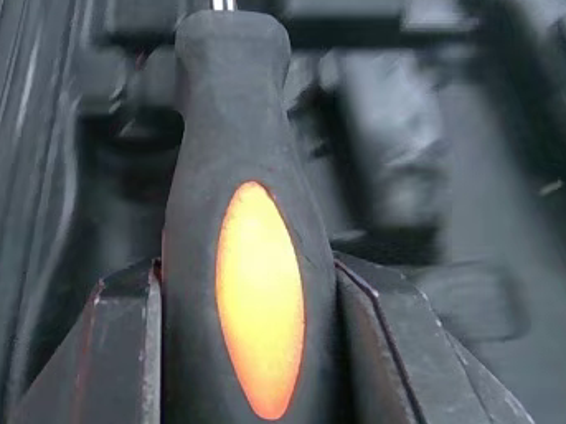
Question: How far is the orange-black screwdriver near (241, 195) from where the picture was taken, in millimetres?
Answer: 82 millimetres

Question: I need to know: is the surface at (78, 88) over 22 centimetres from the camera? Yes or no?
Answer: no

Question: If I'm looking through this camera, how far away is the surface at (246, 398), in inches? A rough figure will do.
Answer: 3 inches

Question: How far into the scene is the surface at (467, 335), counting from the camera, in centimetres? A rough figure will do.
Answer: 14 centimetres

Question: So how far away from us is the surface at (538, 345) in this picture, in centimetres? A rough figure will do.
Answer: 14 centimetres

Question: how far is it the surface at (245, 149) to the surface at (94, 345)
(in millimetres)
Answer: 36 millimetres

